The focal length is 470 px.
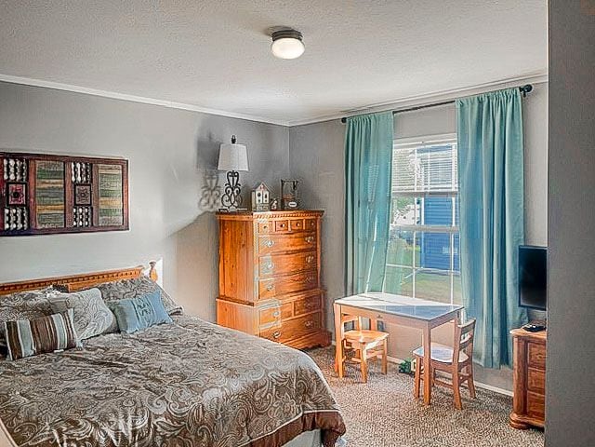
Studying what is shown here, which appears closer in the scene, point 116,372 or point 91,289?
point 116,372

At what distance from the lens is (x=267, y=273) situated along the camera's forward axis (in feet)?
15.1

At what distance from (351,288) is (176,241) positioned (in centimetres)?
183

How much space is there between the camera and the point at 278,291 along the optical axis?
471cm

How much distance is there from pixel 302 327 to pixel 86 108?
289 centimetres

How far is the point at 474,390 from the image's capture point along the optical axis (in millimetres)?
3826

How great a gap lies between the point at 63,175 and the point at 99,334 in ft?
4.35

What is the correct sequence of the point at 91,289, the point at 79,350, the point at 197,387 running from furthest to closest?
the point at 91,289 → the point at 79,350 → the point at 197,387

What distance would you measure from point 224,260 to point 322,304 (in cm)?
120

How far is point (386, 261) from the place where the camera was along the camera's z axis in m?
4.63

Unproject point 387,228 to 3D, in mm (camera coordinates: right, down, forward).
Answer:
(863, 49, 4555)

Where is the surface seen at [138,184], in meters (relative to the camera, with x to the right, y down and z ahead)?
(-1.42, -0.35, 4.25)

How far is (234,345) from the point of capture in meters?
3.03

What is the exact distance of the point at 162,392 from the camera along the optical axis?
7.65 ft

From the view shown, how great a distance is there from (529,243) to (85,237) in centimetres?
354

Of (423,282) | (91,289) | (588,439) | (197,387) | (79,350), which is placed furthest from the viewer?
(423,282)

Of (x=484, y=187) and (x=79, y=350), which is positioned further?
(x=484, y=187)

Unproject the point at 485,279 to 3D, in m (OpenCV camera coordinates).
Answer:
(1.50, 0.45, 3.78)

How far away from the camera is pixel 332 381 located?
415 cm

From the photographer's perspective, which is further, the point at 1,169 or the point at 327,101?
the point at 327,101

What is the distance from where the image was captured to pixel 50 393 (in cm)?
230

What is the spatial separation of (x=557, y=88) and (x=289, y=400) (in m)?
2.15

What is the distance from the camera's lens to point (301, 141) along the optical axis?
5449 mm
